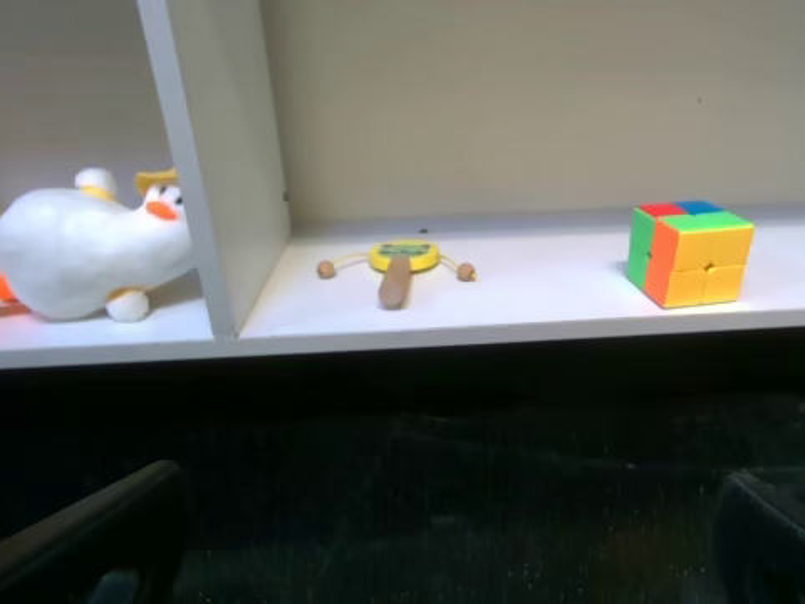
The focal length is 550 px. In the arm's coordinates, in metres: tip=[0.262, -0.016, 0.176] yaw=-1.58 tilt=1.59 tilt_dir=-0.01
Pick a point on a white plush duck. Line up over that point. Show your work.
White plush duck: pixel (94, 250)
Spot straight below the gripper: below the picture
Error right in the picture: about -0.205 m
Error up in the picture: about 0.206 m
Picture right, in the arm's axes = (cos(yaw), sin(yaw)) = (cos(-1.58), sin(-1.58)) = (-0.009, -1.000)
Picture up, in the arm's axes = (-sin(yaw), cos(yaw)) = (1.000, -0.009)
Move = error right * picture right + error up * picture up = -0.205 * (-0.009, -1.000) + 0.206 * (1.000, -0.009) = (0.208, 0.203) m
New position = tip + move = (0.262, -0.016) + (0.208, 0.203) = (0.470, 0.187) m
Distance to move = sqrt(0.208^2 + 0.203^2) = 0.291 m
Lined up already (within 0.02 m)? 0.291 >= 0.02, so no
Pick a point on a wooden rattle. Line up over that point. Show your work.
Wooden rattle: pixel (396, 270)
Spot straight below the gripper: below the picture
Error right in the picture: about -0.045 m
Error up in the picture: about 0.262 m
Picture right, in the arm's axes = (cos(yaw), sin(yaw)) = (cos(-1.58), sin(-1.58)) = (-0.009, -1.000)
Picture up, in the arm's axes = (-sin(yaw), cos(yaw)) = (1.000, -0.009)
Move = error right * picture right + error up * picture up = -0.045 * (-0.009, -1.000) + 0.262 * (1.000, -0.009) = (0.262, 0.043) m
New position = tip + move = (0.262, -0.016) + (0.262, 0.043) = (0.524, 0.027) m
Distance to move = sqrt(0.262^2 + 0.043^2) = 0.266 m
Lined up already (within 0.02 m)? 0.266 >= 0.02, so no
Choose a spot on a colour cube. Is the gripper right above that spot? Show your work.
Colour cube: pixel (690, 252)
Spot straight below the gripper: below the picture
Error right in the picture: about 0.128 m
Error up in the picture: about 0.218 m
Picture right, in the arm's axes = (cos(yaw), sin(yaw)) = (cos(-1.58), sin(-1.58)) = (-0.009, -1.000)
Picture up, in the arm's axes = (-sin(yaw), cos(yaw)) = (1.000, -0.009)
Move = error right * picture right + error up * picture up = 0.128 * (-0.009, -1.000) + 0.218 * (1.000, -0.009) = (0.217, -0.130) m
New position = tip + move = (0.262, -0.016) + (0.217, -0.130) = (0.479, -0.146) m
Distance to move = sqrt(0.217^2 + (-0.130)^2) = 0.253 m
Lined up (within 0.02 m)? 0.253 >= 0.02, so no
